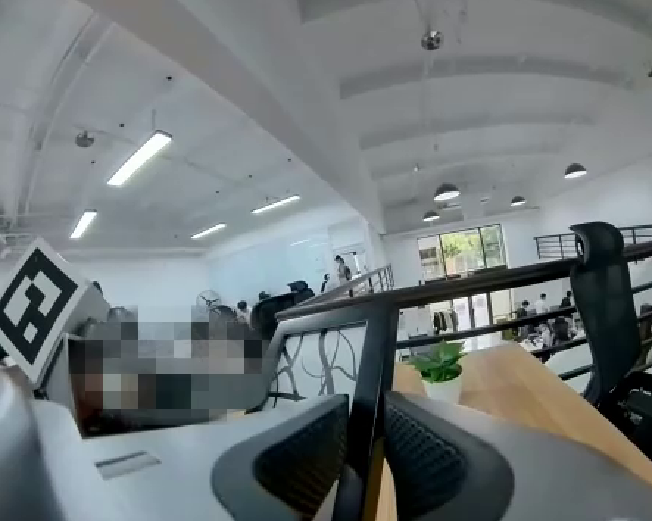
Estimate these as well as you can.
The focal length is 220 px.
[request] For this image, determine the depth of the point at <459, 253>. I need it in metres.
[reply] 6.63
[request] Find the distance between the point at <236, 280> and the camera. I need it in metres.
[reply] 6.63
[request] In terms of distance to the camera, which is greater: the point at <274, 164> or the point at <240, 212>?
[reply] point at <240, 212>
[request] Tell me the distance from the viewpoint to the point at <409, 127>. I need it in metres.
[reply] 3.81
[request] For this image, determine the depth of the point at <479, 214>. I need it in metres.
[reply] 5.83
